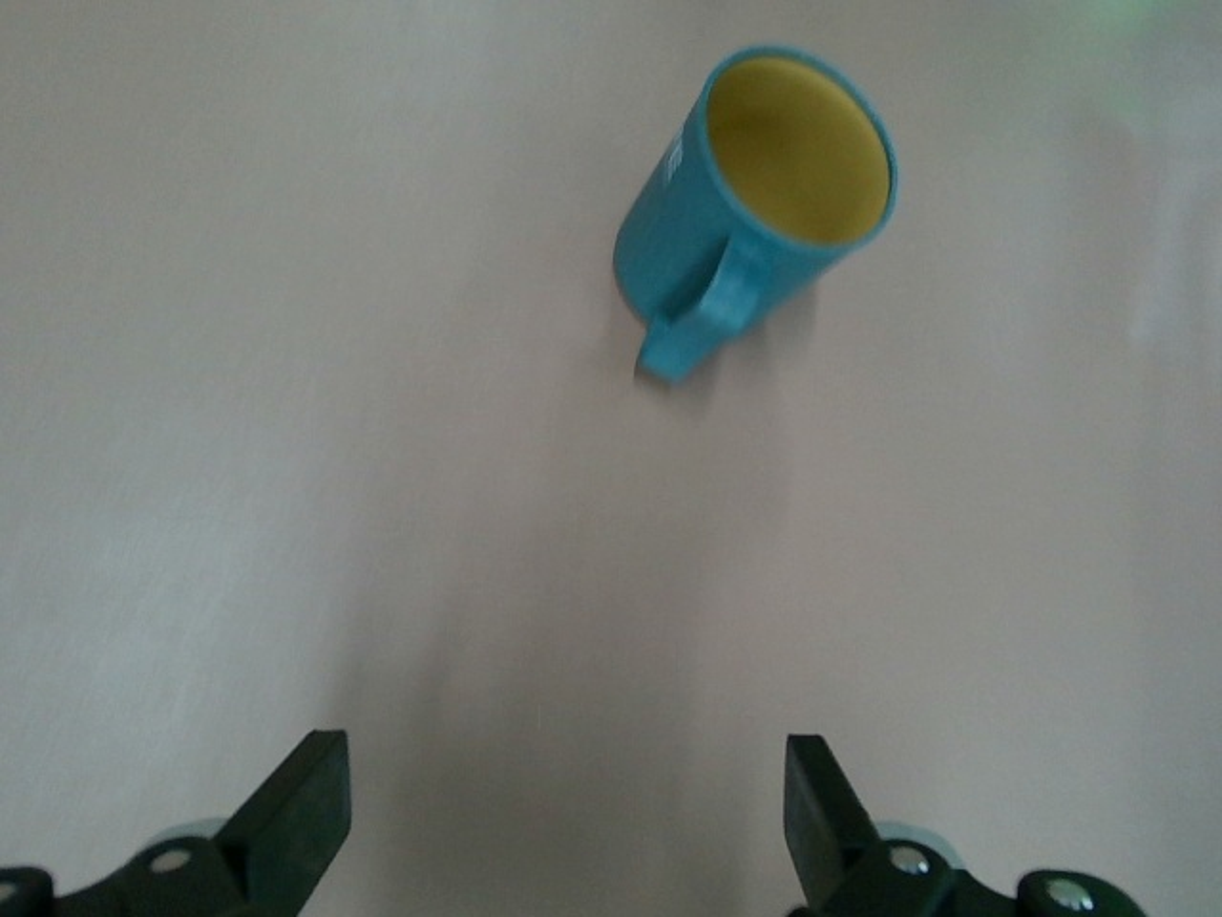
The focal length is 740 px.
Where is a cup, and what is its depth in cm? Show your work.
Location: (774, 182)
Endpoints: (619, 282), (864, 100)
Size in pixels = sqrt((864 - 619)**2 + (282 - 100)**2) = 305 px
Physical size ~ 11.5 cm
Depth = focal length * physical size / size in pixels = 740 * 11.5 / 305 = 27.9 cm
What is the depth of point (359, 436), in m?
0.271
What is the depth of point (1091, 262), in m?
0.444
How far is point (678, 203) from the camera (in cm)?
25.8
